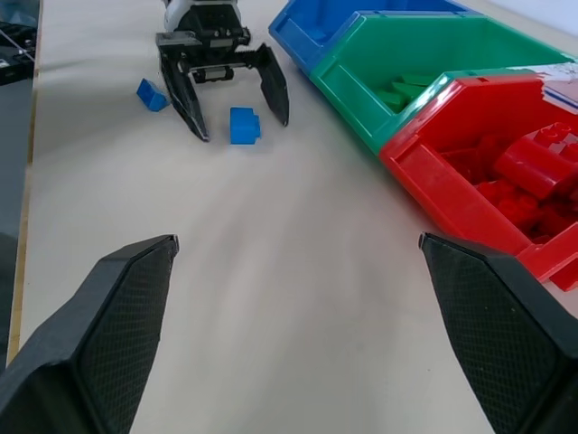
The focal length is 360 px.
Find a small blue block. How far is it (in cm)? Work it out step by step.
Location: (246, 127)
Edges: (230, 125), (259, 125)
Apparent size = 259 - 230 = 29 px
Real size ≈ 2.2 cm
Distance = focal length * real size / apparent size = 360 * 2.2 / 29 = 27.3 cm
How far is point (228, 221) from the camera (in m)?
0.223
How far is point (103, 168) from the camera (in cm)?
24.6
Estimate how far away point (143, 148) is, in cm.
26.5
